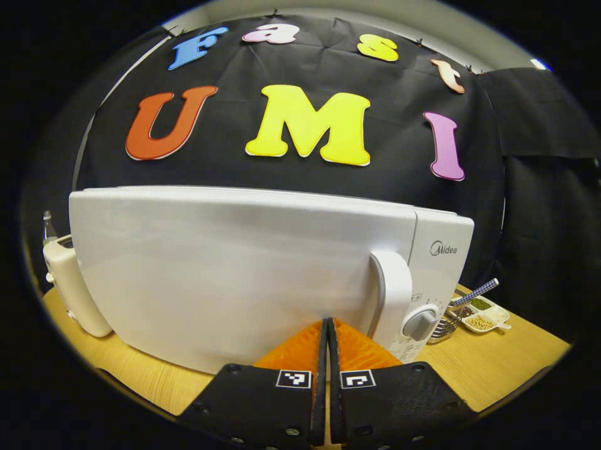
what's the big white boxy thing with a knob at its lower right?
it's a white midea microwave.

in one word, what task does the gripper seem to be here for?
microwaving

What's farther from the viewpoint: the surface at (464, 150) or the handle at (390, 294)? Tell me briefly.
The surface at (464, 150), by depth.

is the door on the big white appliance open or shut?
it's shut

The surface at (360, 142) or the dial at (419, 322), which one's closer? Answer in a sentence.
The dial at (419, 322) is closer.

How far off is the shut microwave at (231, 275) from whoever took this picture? Report lengths in cm. Tell me briefly.
11.5 centimeters or so.

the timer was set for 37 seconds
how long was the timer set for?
37 seconds

How far from the camera would you say the microwave oven at (256, 275) is? Report lengths in cm. Tell me briefly.
About 11.6 centimeters from the camera.

